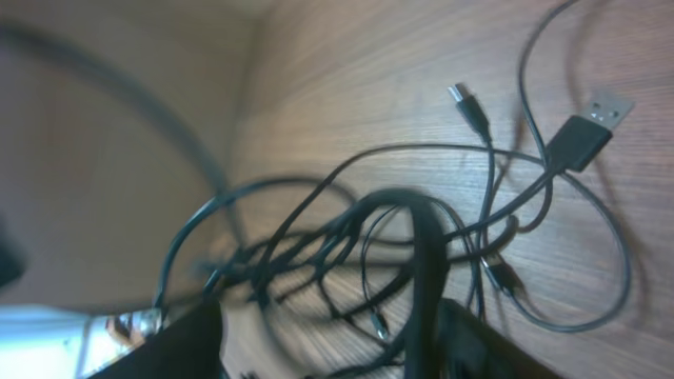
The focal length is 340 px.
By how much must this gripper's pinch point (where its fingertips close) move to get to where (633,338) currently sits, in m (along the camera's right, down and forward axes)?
(0.158, 0.044, 0.083)

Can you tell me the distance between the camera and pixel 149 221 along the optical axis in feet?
2.611

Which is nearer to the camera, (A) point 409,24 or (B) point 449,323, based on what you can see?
(B) point 449,323

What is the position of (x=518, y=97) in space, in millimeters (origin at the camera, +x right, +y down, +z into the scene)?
(138, -68, 253)

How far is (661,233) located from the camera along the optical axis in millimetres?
176

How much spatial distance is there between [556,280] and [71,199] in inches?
33.72

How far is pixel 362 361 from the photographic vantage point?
34.5cm

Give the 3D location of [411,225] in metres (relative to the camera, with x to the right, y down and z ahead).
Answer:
(0.072, 0.035, 0.317)

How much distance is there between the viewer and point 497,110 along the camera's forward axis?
0.266 metres

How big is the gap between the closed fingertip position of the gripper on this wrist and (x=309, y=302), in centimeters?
37.2

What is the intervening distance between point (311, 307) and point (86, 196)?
595mm

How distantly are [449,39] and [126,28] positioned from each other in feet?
2.423

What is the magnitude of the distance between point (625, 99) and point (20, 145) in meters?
0.918

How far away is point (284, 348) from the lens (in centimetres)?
48.1

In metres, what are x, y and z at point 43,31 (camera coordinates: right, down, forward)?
(-0.578, -0.314, 0.674)

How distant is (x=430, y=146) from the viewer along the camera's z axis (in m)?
0.318

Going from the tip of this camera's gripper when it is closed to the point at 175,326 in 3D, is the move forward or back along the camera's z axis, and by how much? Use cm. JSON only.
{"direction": "back", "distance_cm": 2.3}

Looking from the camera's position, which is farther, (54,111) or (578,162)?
(54,111)

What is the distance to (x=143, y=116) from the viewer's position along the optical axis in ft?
2.543

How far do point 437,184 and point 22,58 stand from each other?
0.825 metres

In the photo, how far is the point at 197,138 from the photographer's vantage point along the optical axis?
2.754 ft

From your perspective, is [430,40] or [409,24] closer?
[430,40]

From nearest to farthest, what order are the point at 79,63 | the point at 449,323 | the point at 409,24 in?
the point at 449,323 < the point at 409,24 < the point at 79,63

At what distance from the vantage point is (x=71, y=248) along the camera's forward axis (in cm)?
72.0

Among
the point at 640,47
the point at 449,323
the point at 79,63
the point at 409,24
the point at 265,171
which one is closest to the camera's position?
the point at 449,323

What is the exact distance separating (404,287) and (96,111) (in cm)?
75.4

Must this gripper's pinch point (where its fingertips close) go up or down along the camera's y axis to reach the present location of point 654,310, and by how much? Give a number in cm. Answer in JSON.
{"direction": "down", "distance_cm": 2.7}
